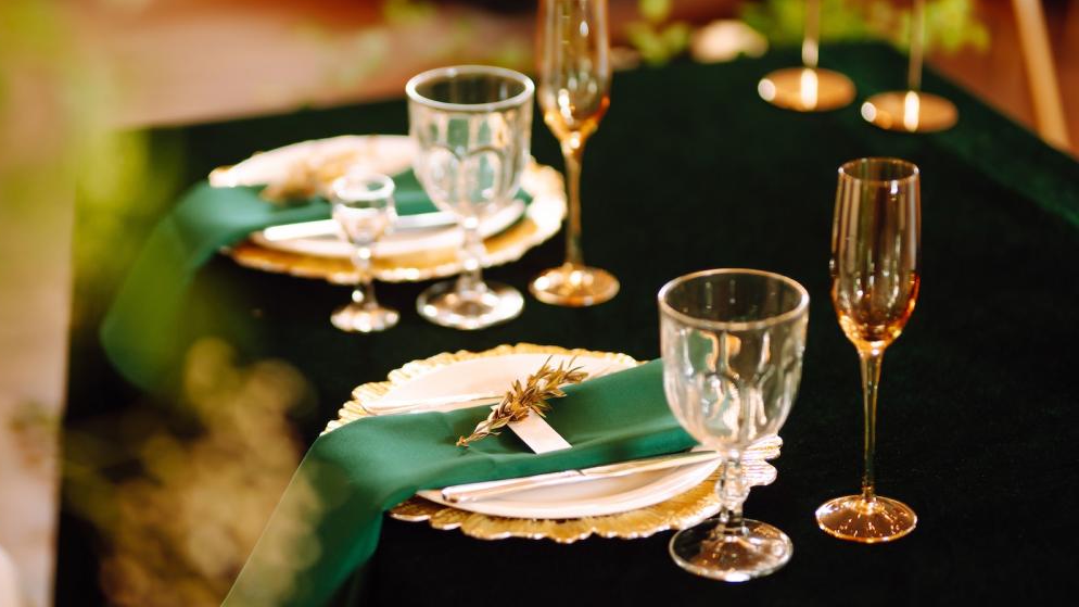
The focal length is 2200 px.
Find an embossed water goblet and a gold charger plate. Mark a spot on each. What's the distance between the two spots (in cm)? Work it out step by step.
Embossed water goblet: pixel (732, 400), depth ≈ 124.0 cm
Gold charger plate: pixel (556, 528), depth ≈ 129.8 cm
Offset in the image plane ≈ 12.4 cm
Depth offset = 129.8 - 124.0 = 5.8 cm
Straight-line distance = √(offset in the image plane² + depth offset²) = √(12.4² + 5.8²) = 13.7 cm
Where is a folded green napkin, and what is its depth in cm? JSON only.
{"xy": [176, 262], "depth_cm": 171.5}
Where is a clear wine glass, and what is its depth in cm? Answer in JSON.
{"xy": [872, 315], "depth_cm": 130.7}
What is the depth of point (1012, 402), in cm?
144.5
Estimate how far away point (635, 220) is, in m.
1.81
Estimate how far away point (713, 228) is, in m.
1.78
